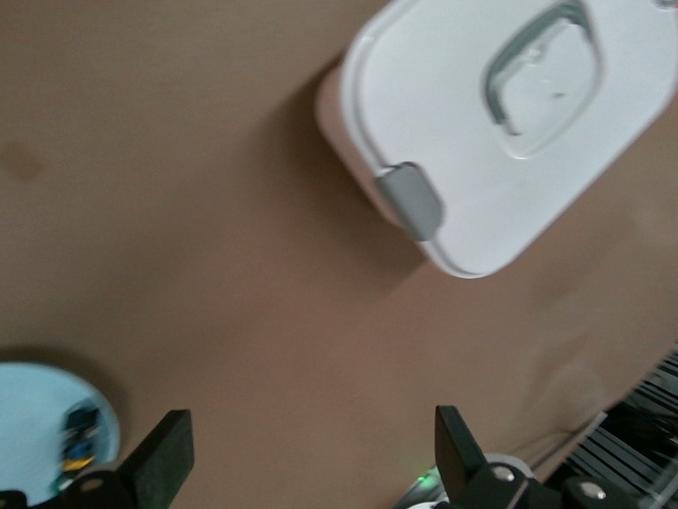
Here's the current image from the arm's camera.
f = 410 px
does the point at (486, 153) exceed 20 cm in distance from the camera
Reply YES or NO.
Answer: YES
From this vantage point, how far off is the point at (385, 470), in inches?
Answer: 23.5 in
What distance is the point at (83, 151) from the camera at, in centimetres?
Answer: 35.4 cm
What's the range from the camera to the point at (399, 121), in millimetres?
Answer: 298 mm
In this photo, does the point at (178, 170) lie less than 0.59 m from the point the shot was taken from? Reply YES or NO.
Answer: YES
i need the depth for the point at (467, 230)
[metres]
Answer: 0.348 m
